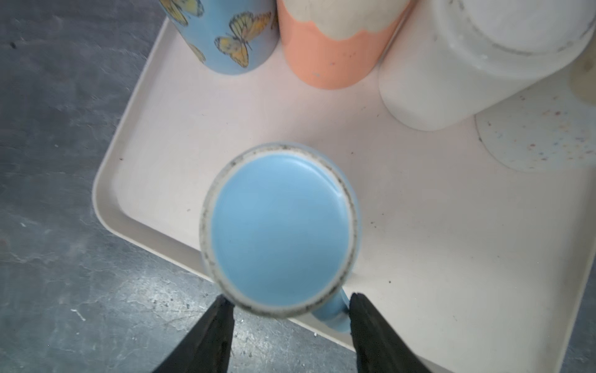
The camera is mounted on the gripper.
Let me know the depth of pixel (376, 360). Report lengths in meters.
0.068 meters
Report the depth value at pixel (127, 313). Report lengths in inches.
7.0 inches
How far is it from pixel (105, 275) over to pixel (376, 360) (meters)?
0.222 meters
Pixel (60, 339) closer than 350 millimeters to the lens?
yep
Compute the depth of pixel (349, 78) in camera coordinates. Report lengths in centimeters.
16.7 centimeters
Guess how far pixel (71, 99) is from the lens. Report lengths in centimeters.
19.3 centimeters
